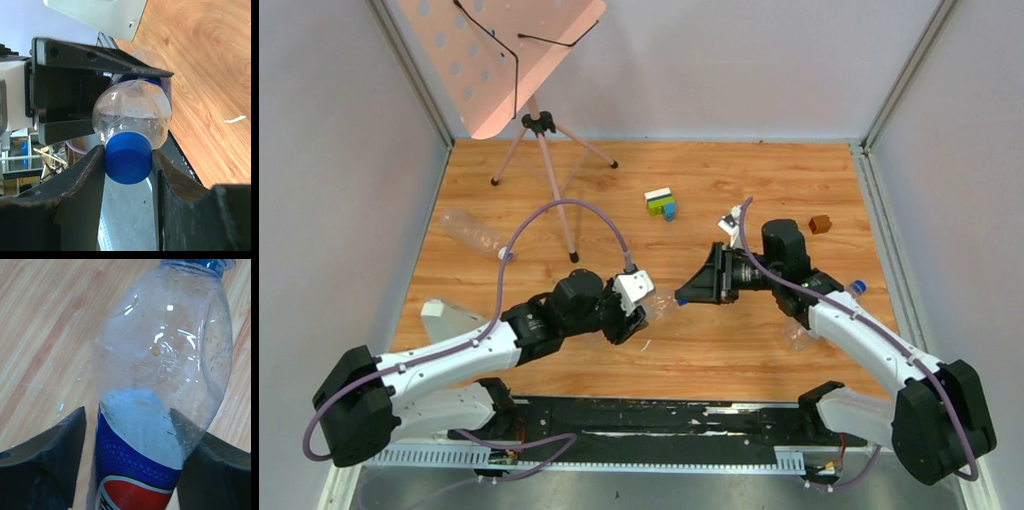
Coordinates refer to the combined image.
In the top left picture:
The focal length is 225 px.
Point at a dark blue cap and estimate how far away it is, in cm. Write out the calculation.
Location: (128, 161)
Opposite edges: (128, 132), (128, 184)
Span in pixels = 184 - 132 = 52 px
Actual span ≈ 3.2 cm
Depth = focal length · actual span / span in pixels = 225 · 3.2 / 52 = 13.8 cm
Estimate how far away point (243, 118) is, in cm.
27.5
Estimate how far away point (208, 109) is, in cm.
32.6
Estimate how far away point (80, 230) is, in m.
0.088
